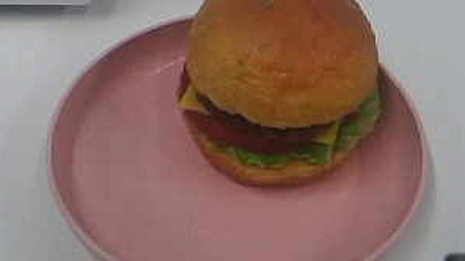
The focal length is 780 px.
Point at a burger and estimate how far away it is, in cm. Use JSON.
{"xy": [277, 87], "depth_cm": 38.7}
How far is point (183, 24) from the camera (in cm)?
49.9
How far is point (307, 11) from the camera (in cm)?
39.5
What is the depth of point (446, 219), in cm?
43.6
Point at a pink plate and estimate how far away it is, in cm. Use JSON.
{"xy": [205, 241], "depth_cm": 41.9}
